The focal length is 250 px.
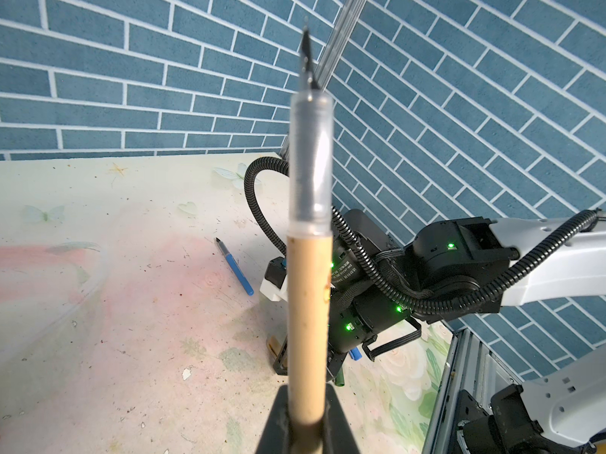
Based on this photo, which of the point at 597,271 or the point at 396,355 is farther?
the point at 396,355

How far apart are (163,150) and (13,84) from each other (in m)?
0.23

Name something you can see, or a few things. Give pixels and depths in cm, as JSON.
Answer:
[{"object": "gold-brown pen", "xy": [310, 283], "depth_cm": 6.3}, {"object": "blue pen", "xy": [235, 267], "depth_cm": 43.7}]

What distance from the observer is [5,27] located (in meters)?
0.32

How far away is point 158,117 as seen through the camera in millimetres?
512

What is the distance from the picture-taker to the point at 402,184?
69.1cm

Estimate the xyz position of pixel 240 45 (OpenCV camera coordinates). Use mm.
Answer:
(-126, -336, 539)

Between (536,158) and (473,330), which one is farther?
(473,330)

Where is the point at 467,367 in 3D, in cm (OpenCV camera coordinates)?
(37.8, 30.2, 56.0)

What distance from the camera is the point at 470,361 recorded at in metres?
0.58

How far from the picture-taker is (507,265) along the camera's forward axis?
203mm

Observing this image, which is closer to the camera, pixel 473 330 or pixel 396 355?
pixel 396 355

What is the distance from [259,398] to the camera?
1.049 ft

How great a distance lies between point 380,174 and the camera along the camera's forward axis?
72.0 cm

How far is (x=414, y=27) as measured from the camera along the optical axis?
61.3 centimetres

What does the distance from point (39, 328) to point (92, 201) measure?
7.87 inches

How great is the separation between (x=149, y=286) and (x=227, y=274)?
4.54 inches

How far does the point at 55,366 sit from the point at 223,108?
525 millimetres
